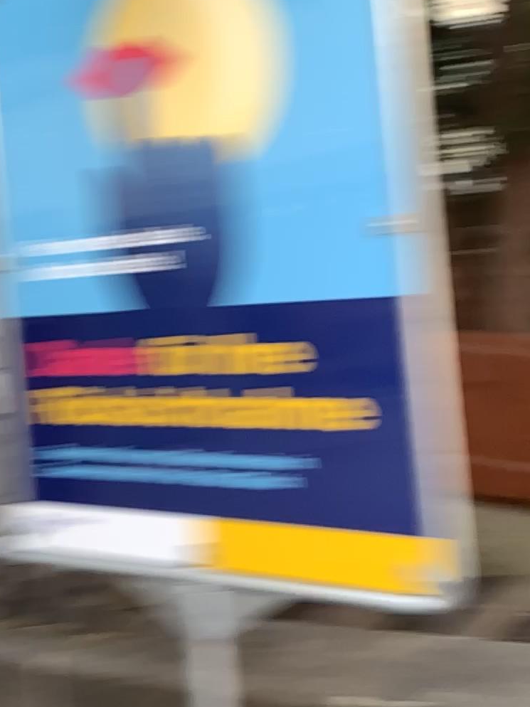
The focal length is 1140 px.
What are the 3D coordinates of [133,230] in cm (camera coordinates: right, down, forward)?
(-25, -24, 219)

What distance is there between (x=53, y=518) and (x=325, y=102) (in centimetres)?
108

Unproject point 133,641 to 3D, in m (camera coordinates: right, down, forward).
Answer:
(-0.37, 0.80, 3.26)

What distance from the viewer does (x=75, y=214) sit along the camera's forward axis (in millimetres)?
2281

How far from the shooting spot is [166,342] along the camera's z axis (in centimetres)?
218

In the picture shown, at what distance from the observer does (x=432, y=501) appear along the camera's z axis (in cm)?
189

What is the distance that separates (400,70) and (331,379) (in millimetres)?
533

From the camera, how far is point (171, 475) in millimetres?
2211

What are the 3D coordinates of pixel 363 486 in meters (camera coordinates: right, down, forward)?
(0.17, 0.22, 1.95)

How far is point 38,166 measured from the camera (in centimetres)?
232

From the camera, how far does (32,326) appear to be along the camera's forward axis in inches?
94.3

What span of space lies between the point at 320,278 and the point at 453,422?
33cm

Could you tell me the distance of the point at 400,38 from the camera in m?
1.78

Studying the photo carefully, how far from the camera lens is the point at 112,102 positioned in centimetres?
218

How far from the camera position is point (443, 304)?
6.08 feet
